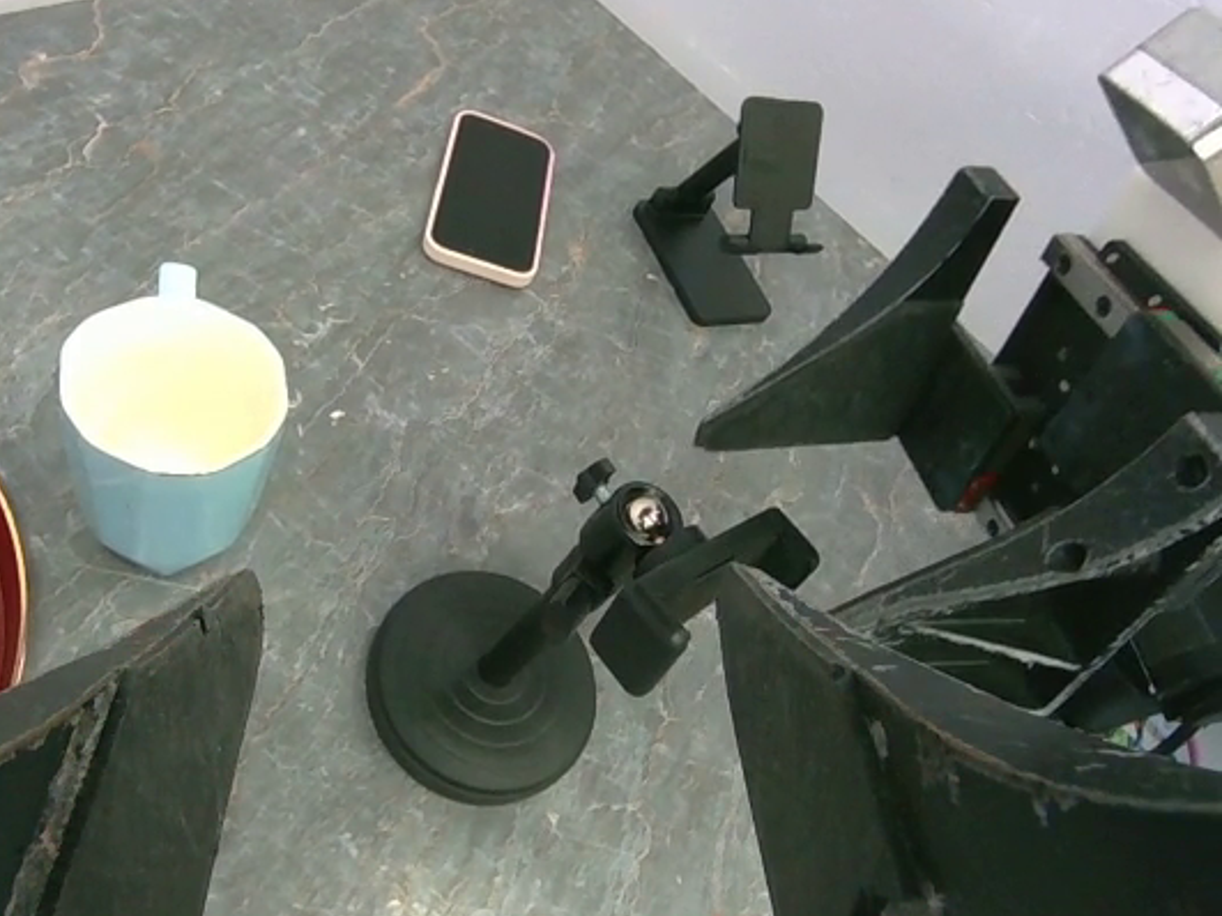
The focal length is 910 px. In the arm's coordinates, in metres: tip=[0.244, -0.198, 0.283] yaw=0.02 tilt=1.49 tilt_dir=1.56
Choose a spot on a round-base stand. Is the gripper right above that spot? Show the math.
Round-base stand: pixel (482, 714)
Going straight down, the gripper lands at: (296, 885)
Gap right in the picture: about 0.072 m
Gap up in the picture: about 0.073 m
Picture right, in the arm's axes = (cos(yaw), sin(yaw)) = (cos(0.02), sin(0.02)) = (1.000, 0.020)
Picture up, in the arm's axes = (-sin(yaw), cos(yaw)) = (-0.020, 1.000)
Move = gap right * picture right + gap up * picture up = 0.072 * (1.000, 0.020) + 0.073 * (-0.020, 1.000) = (0.071, 0.074) m
New position = tip + move = (0.244, -0.198) + (0.071, 0.074) = (0.315, -0.124) m
Distance to move = sqrt(0.071^2 + 0.074^2) = 0.103 m
Lined up (within 0.02 m)? 0.103 >= 0.02, so no
